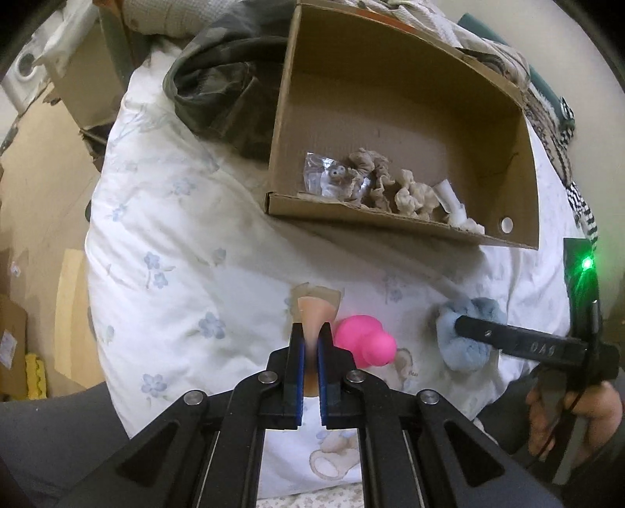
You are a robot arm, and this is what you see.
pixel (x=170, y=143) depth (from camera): 20.2 cm.
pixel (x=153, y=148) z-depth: 19.8 cm.
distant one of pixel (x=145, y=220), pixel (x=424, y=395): Pixel (x=145, y=220).
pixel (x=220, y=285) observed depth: 18.4 cm.
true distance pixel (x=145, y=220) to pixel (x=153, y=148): 9.0 cm.
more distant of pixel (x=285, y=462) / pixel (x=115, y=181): Pixel (x=115, y=181).
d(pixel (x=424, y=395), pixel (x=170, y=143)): 28.8 cm.
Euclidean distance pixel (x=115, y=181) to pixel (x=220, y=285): 17.4 cm.
